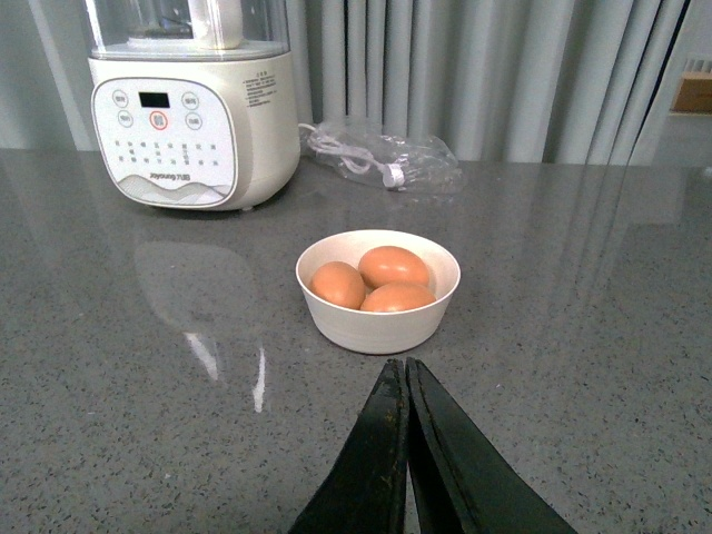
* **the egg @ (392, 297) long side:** 4.9 cm
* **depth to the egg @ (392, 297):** 29.5 cm
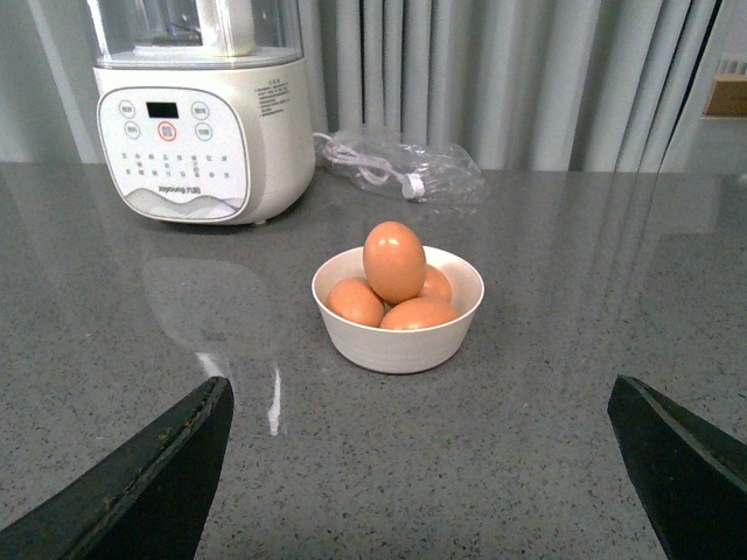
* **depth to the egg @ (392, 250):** 30.2 cm
